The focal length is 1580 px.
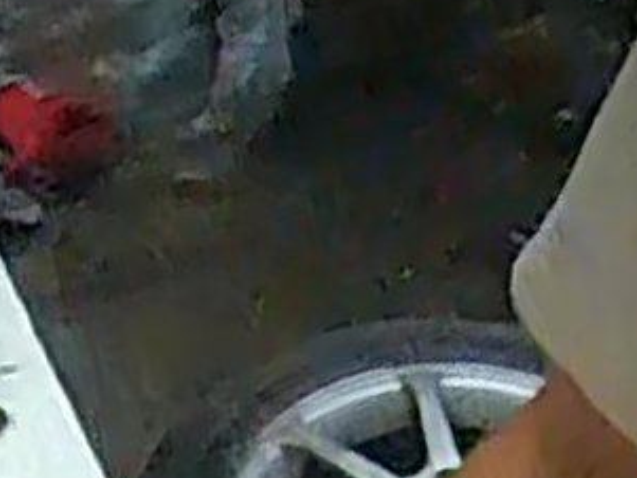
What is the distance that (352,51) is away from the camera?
2.100 m

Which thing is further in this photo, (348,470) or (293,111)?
(293,111)

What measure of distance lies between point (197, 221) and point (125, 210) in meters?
0.102

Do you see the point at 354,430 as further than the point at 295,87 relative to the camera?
No

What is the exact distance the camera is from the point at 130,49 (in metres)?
2.016

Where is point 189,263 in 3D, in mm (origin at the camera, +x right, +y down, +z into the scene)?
(-177, 33, 2166)

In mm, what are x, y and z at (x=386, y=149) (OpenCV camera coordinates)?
(93, -124, 2175)

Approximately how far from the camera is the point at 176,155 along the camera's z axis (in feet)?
6.772

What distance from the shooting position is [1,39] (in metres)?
1.974

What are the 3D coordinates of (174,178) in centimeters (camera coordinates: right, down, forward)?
(-19.0, -7.9, 207.9)

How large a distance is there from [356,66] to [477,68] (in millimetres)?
161

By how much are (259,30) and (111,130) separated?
231mm

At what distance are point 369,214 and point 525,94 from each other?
0.937 ft

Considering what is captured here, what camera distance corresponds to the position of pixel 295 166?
7.046ft

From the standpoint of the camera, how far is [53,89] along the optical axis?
2013mm

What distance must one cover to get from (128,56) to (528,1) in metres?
0.513

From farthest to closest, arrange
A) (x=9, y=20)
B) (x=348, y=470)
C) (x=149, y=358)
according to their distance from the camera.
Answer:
(x=149, y=358) > (x=9, y=20) > (x=348, y=470)

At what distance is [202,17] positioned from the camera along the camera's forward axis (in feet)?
6.693

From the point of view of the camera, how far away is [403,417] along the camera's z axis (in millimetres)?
1365

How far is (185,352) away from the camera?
7.229ft

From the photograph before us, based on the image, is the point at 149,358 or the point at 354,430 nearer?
the point at 354,430

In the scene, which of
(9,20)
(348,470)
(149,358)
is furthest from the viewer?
(149,358)

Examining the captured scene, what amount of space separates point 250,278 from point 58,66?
414 mm
